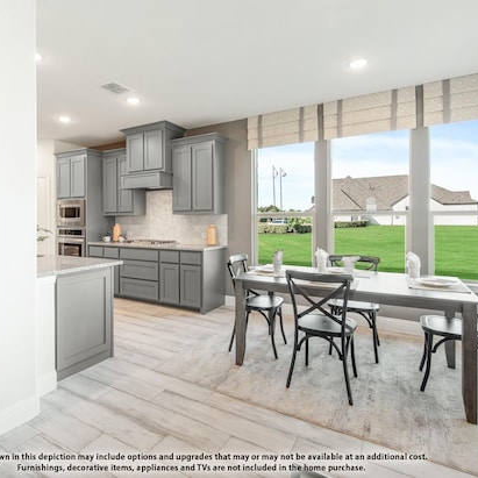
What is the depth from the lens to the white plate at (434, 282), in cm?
268.8
